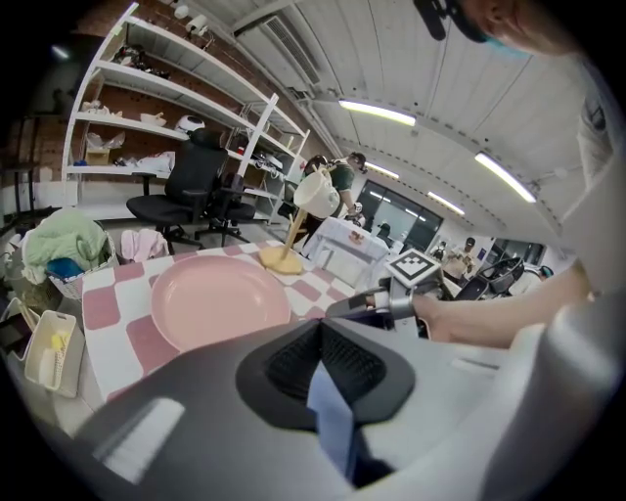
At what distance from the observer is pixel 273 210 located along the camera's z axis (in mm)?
2713

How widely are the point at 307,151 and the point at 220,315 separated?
13.633 ft

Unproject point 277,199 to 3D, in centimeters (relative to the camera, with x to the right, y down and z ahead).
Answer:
(-71.5, -94.6, 262.2)

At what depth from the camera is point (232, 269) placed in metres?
0.34

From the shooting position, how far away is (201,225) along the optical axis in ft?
5.48

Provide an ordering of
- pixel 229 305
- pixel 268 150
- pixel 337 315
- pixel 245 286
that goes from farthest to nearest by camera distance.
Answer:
pixel 268 150
pixel 245 286
pixel 229 305
pixel 337 315

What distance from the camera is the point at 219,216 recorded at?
4.089 ft

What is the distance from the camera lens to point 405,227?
184.76 inches

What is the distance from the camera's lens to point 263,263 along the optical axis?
431mm

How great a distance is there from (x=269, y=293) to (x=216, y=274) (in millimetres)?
133

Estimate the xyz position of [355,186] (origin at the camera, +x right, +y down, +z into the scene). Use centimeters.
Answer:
(150.2, -240.4, 523.8)

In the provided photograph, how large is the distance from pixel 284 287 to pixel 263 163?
7.404 feet

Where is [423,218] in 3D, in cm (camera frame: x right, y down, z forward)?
(370.0, -107.8, 439.9)

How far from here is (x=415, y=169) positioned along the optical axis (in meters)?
3.20

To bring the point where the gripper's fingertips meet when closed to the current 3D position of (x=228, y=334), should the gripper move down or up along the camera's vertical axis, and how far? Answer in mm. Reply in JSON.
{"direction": "down", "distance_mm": 88}

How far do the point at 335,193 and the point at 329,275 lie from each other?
31.1 centimetres

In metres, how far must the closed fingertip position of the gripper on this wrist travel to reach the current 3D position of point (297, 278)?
0.35

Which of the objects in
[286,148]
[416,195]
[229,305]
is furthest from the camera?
[416,195]

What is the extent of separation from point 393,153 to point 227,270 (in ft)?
14.52

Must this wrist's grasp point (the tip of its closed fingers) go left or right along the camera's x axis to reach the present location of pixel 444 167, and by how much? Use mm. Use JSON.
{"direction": "right", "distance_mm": 2844}

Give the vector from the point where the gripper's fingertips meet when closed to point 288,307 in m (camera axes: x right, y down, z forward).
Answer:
(-0.063, 0.063, 0.172)

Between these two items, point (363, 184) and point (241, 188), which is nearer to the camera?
point (241, 188)

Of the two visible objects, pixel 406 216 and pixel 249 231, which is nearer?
pixel 249 231

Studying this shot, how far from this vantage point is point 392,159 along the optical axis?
3.38 meters

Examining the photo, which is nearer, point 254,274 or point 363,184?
point 254,274

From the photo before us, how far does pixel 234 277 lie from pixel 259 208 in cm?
287.6

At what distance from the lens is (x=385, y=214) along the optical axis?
16.180 feet
